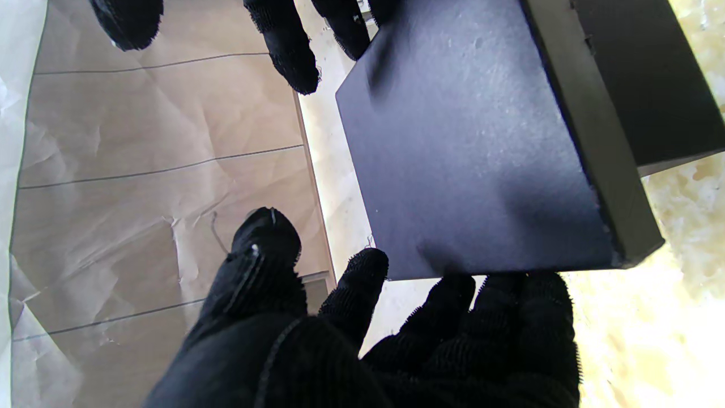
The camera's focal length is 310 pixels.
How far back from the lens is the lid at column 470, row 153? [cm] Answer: 13 cm.
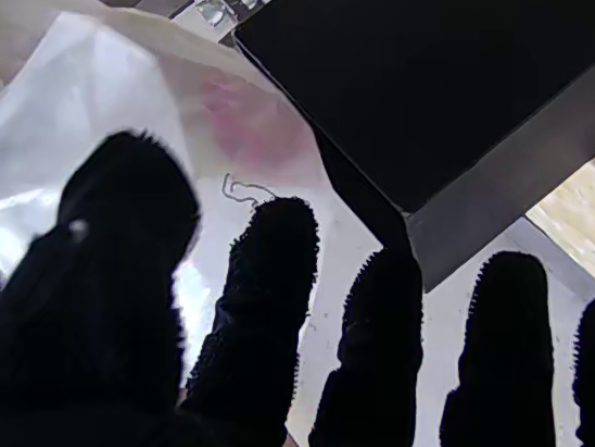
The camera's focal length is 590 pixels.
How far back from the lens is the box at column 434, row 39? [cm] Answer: 28 cm.
